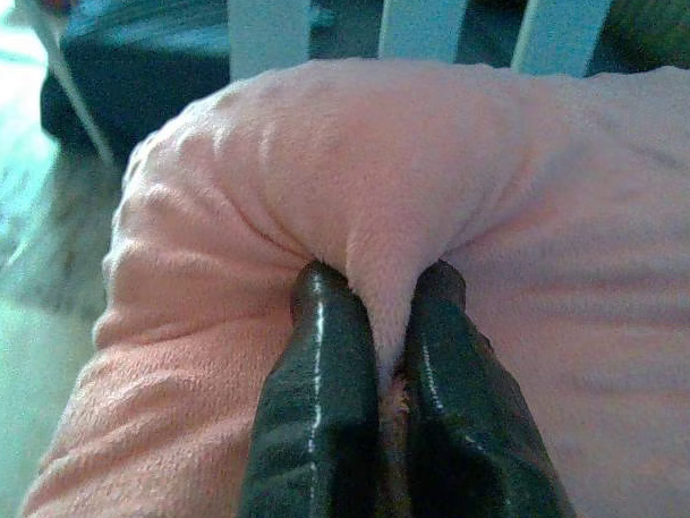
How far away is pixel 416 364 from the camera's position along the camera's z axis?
6.5 centimetres

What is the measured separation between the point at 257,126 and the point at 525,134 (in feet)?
0.214

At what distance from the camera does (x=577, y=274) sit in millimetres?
104

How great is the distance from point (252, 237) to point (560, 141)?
8.0 centimetres

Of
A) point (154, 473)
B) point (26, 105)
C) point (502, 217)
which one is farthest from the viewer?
point (26, 105)

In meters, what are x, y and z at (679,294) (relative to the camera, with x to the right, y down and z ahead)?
(0.075, 0.008, 0.104)

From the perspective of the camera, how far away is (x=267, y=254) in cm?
10.4

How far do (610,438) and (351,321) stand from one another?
54 millimetres

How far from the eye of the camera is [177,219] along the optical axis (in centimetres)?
11.4

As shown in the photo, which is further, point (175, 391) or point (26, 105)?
point (26, 105)

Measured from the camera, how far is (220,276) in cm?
10.7

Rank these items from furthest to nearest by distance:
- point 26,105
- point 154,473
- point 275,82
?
point 26,105 → point 275,82 → point 154,473

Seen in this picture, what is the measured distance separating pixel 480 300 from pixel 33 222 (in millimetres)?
769

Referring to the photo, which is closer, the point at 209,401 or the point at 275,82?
the point at 209,401

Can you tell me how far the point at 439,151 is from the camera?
9.2 centimetres

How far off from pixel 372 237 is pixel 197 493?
51 mm

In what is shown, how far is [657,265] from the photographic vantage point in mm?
106

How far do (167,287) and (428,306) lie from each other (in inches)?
2.63

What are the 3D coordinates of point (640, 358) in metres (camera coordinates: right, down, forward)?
(0.061, 0.020, 0.094)

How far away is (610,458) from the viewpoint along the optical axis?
0.265ft

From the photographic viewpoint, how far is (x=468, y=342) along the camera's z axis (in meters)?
0.065

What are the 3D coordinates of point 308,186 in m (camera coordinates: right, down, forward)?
(-0.007, -0.014, 0.091)

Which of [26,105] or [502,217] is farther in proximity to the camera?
[26,105]
